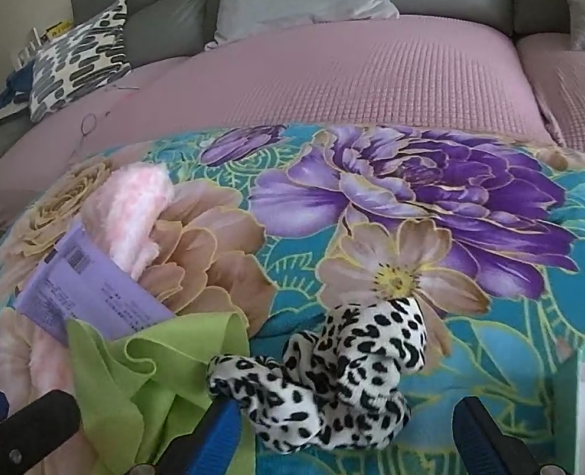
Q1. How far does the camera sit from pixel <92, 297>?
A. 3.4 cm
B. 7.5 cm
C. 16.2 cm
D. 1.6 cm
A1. C

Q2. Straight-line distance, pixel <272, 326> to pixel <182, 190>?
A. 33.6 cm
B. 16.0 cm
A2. B

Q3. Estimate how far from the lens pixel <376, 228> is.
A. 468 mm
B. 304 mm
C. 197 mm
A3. C

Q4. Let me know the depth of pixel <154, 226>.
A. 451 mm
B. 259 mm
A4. B

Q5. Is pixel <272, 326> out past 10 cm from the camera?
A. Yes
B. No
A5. A

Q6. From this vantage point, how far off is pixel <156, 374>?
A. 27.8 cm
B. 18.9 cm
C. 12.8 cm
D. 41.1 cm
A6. C

